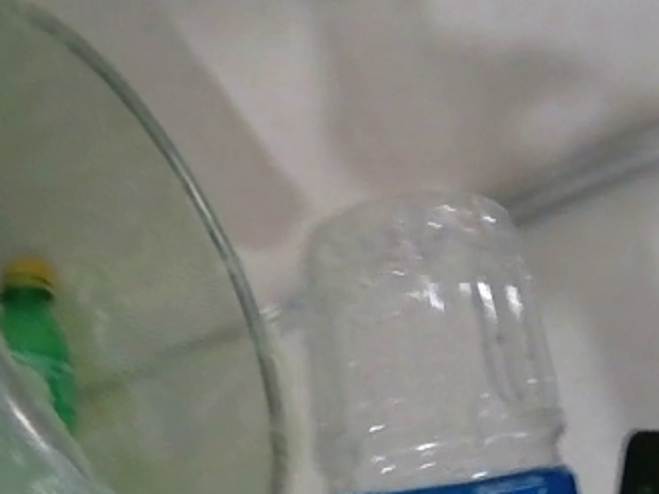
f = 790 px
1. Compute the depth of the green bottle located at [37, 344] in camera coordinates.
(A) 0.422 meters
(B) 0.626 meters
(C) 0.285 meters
(A) 0.422 meters
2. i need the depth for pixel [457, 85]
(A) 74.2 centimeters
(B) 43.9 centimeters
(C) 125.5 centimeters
(A) 74.2 centimeters
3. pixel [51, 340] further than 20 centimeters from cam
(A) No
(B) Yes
(B) Yes
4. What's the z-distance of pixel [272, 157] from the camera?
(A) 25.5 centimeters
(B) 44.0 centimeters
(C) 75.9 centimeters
(C) 75.9 centimeters
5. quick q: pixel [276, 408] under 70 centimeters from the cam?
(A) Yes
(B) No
(A) Yes
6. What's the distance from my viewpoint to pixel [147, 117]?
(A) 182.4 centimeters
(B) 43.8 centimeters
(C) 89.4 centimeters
(B) 43.8 centimeters
